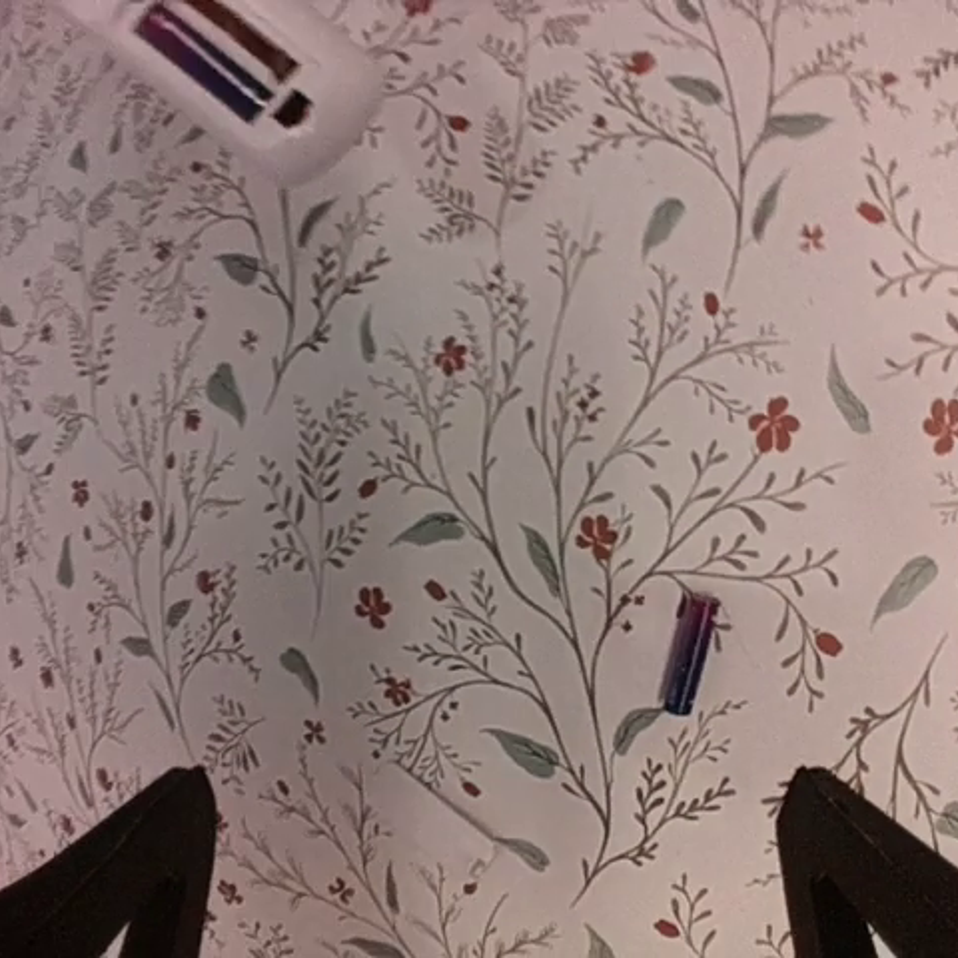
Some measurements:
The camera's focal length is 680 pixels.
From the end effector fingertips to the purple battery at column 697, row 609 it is fifteen centimetres.
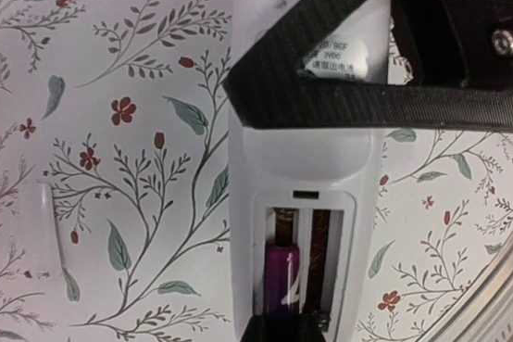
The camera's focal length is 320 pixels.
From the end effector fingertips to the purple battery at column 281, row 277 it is two centimetres.
